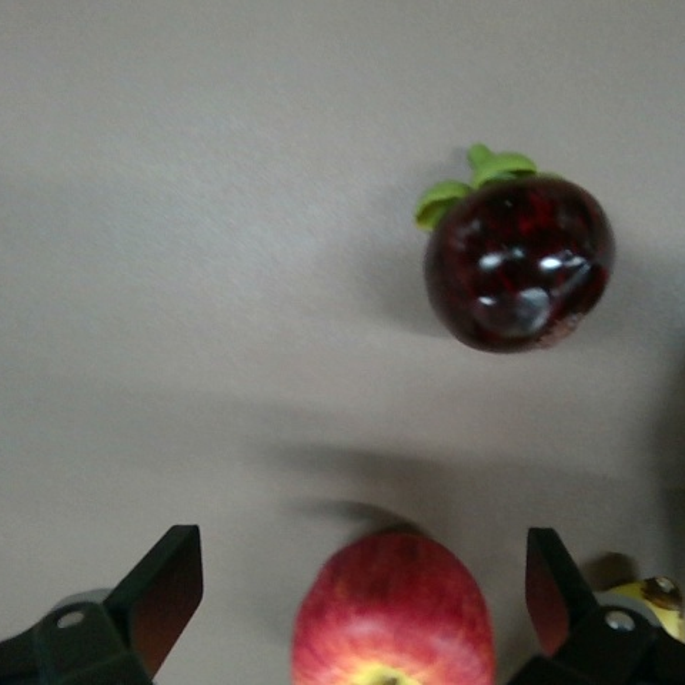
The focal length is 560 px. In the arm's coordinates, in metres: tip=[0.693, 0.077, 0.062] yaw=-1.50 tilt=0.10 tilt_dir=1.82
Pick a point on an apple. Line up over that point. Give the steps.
Apple: pixel (390, 620)
Where the gripper would land: (388, 481)
Gap right in the image ≈ 0.007 m
Gap up in the image ≈ -0.025 m
Image right, in the arm's axes = (cos(yaw), sin(yaw)) = (cos(-1.50), sin(-1.50)) = (0.071, -0.997)
Image up, in the arm's axes = (-sin(yaw), cos(yaw)) = (0.997, 0.071)
Move = gap right · image right + gap up · image up = 0.007 · (0.071, -0.997) + (-0.025) · (0.997, 0.071) = (-0.024, -0.009) m
New position = tip + move = (0.693, 0.077) + (-0.024, -0.009) = (0.669, 0.068) m
Distance to move = √((-0.024)² + (-0.009)²) = 0.026 m
Lined up before moving (within 0.02 m)? 0.026 ≥ 0.02, so no
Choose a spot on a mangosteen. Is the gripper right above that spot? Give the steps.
Mangosteen: pixel (514, 263)
Where the gripper would land: (388, 481)
Gap right in the image ≈ 0.046 m
Gap up in the image ≈ 0.086 m
Image right, in the arm's axes = (cos(yaw), sin(yaw)) = (cos(-1.50), sin(-1.50)) = (0.071, -0.997)
Image up, in the arm's axes = (-sin(yaw), cos(yaw)) = (0.997, 0.071)
Move = gap right · image right + gap up · image up = 0.046 · (0.071, -0.997) + 0.086 · (0.997, 0.071) = (0.089, -0.040) m
New position = tip + move = (0.693, 0.077) + (0.089, -0.040) = (0.782, 0.037) m
Distance to move = √(0.089² + (-0.040)²) = 0.098 m
Lined up (within 0.02 m)? 0.098 ≥ 0.02, so no
